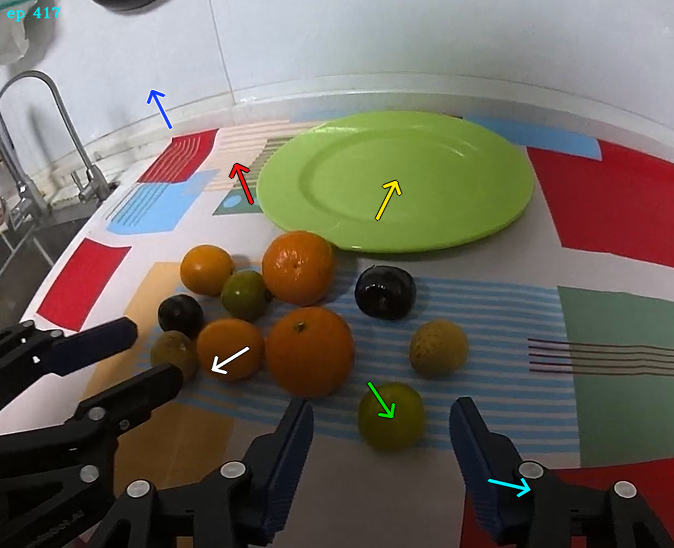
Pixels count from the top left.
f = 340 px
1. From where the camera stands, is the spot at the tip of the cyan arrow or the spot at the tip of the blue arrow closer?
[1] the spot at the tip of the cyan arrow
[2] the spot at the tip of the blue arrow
1
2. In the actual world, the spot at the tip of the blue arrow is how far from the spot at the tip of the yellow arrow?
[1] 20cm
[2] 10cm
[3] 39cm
3
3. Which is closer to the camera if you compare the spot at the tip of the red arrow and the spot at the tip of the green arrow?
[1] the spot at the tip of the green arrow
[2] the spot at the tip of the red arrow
1
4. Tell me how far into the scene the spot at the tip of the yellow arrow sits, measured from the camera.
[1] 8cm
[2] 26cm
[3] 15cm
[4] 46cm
2
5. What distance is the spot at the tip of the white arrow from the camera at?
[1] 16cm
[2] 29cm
1
